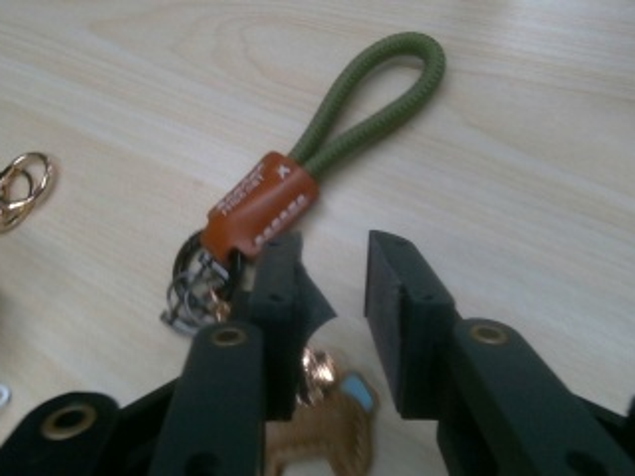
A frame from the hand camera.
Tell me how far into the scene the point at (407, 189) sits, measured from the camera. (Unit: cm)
approx. 14.1 cm
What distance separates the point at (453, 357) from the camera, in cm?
approx. 7.0 cm
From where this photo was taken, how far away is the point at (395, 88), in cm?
approx. 15.3 cm
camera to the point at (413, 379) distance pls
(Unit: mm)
approx. 77 mm
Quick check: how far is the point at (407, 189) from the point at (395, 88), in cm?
approx. 3.9 cm
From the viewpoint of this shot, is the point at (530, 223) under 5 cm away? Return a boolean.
false
